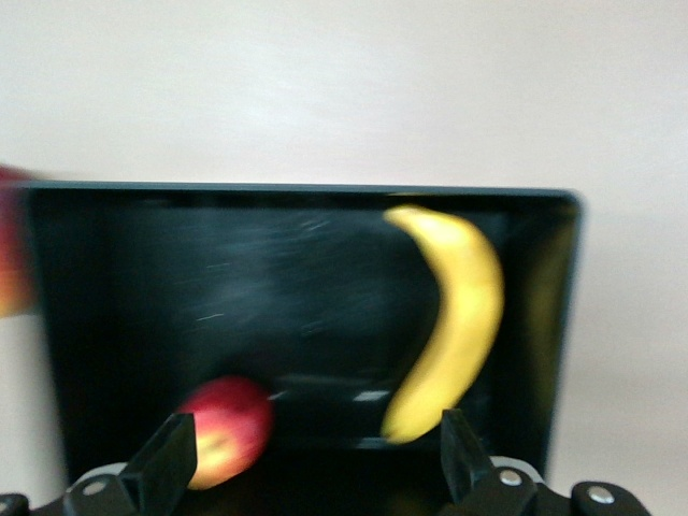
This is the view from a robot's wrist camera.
Question: Judging by depth only, is the apple at pixel (x=226, y=430) nearer to the viewer than pixel (x=312, y=335)?
Answer: yes

Question: what is distance of pixel (x=81, y=213) to the camera
(Unit: mm) A rough figure will do. Reply in plain English.
Answer: The depth is 297 millimeters.

Question: is pixel (x=16, y=276) more distant from the lens than pixel (x=32, y=340)
Answer: no

